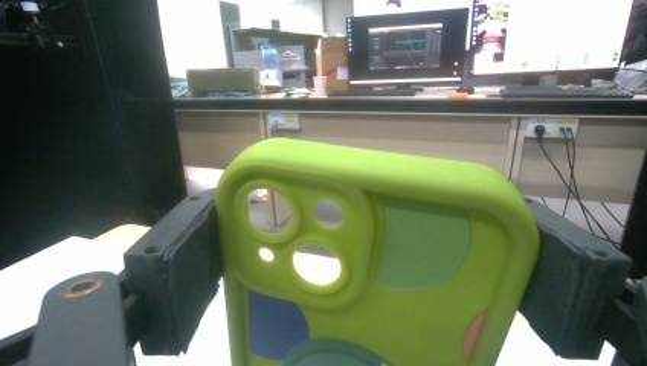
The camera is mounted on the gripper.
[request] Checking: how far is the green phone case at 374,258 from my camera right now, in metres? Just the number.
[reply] 0.08
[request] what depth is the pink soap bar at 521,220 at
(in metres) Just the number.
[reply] pink soap bar not visible
